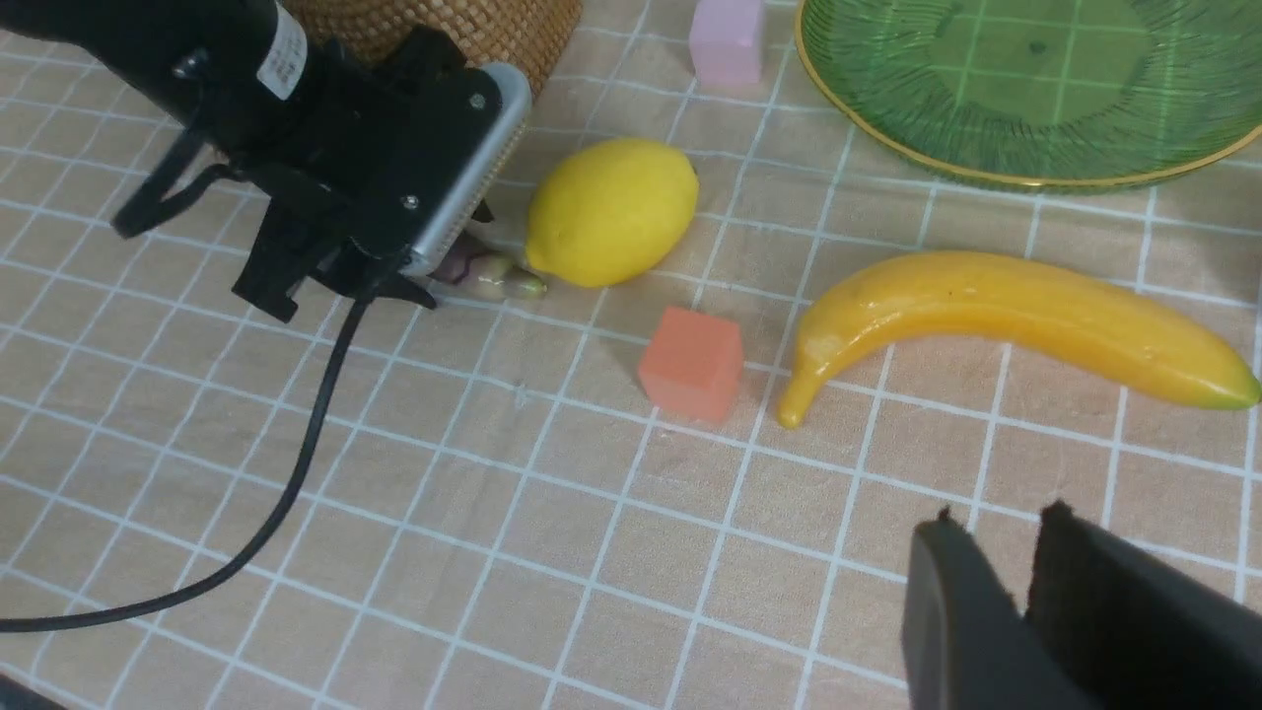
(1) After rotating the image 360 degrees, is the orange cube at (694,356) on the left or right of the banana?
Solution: left
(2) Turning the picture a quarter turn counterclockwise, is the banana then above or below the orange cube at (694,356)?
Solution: above
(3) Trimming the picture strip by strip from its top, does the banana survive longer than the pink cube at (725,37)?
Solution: yes
